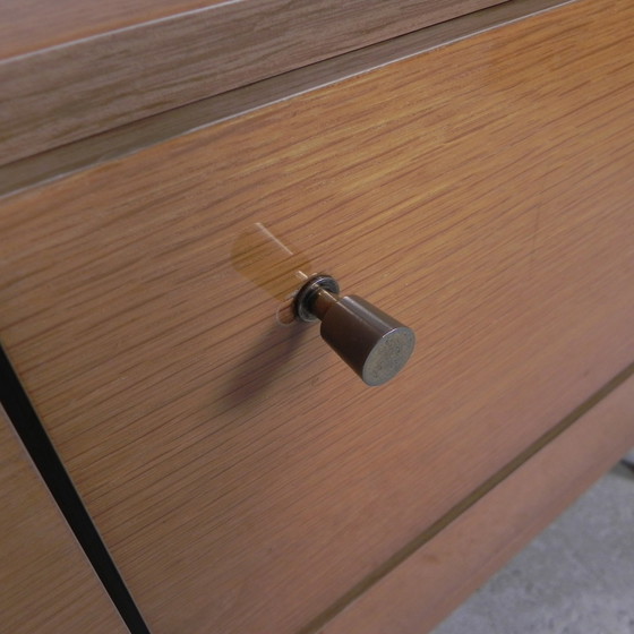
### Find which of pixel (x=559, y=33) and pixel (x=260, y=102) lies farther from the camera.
Pixel (x=559, y=33) is further.

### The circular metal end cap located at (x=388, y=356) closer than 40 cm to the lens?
Yes

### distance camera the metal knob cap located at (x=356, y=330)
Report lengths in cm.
23.9 cm from the camera.

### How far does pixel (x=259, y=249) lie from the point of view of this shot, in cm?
Looks like 24.1 cm.

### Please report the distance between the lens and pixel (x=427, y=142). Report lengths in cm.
I'd say 26.4 cm.

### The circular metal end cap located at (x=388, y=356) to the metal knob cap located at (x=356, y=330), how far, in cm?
Around 1.0 cm, point to point.

